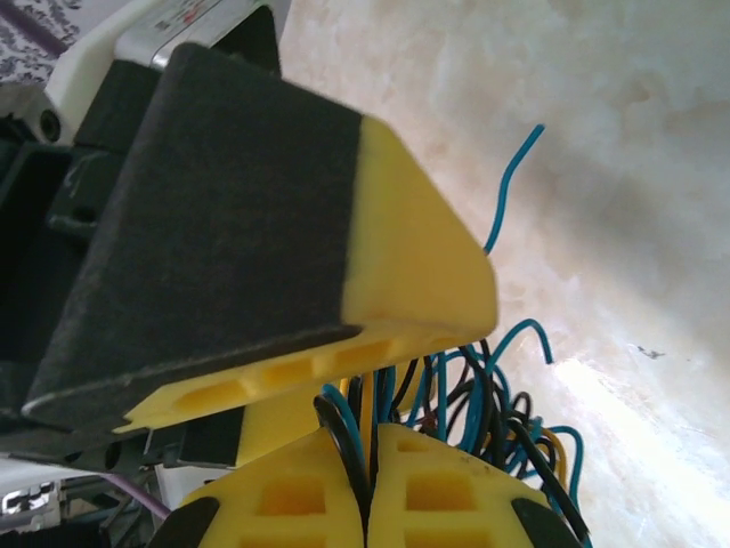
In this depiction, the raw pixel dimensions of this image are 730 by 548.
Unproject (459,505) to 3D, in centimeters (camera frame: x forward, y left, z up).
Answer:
(7.0, -1.5, -3.6)

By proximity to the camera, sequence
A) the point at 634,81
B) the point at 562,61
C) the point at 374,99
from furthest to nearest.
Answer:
the point at 374,99
the point at 562,61
the point at 634,81

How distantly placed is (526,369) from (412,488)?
176mm

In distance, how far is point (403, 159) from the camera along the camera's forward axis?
0.214 ft

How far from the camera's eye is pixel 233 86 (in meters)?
0.064

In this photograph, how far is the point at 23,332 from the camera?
2.47 inches

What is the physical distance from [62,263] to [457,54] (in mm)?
260

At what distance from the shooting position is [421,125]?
291 mm

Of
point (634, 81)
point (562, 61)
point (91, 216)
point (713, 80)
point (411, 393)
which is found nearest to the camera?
point (91, 216)

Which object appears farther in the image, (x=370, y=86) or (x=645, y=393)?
(x=370, y=86)

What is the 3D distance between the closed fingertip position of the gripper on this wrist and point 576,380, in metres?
0.151

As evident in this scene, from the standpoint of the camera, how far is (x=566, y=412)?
211 millimetres

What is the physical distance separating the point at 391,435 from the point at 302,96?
0.201 ft

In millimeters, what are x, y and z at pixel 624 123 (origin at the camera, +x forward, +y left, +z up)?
(192, -112, 67)

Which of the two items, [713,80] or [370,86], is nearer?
[713,80]

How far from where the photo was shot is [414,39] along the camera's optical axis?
0.974 ft

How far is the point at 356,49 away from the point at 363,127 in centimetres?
32.4

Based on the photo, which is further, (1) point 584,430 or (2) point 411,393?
(1) point 584,430

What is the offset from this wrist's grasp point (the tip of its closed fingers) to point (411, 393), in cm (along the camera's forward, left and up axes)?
(4.0, -1.3, 0.1)

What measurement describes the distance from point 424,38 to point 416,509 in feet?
0.961

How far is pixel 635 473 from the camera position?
187mm

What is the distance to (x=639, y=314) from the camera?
187 mm

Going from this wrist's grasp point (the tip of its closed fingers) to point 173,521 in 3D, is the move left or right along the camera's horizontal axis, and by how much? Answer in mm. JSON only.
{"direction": "left", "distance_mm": 26}

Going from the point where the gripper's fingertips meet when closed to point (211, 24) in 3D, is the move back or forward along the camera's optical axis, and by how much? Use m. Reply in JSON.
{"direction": "forward", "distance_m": 0.032}

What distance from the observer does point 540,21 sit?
0.734 ft

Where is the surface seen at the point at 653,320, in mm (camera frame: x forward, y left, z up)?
(183, -118, -17)
